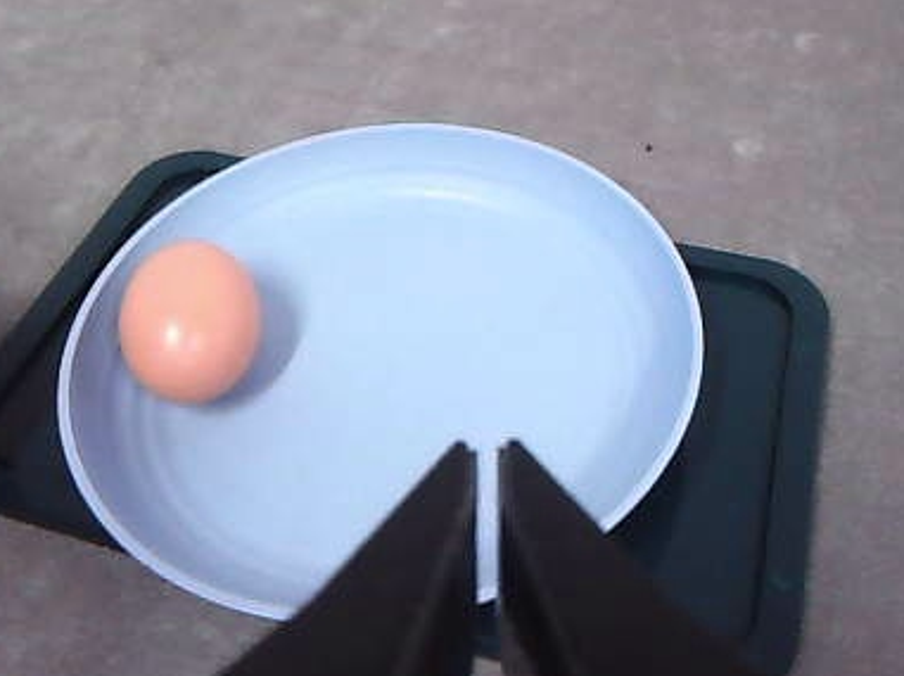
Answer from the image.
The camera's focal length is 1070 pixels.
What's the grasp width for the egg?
About 4.1 cm.
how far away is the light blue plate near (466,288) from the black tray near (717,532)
That's roughly 11.7 cm.
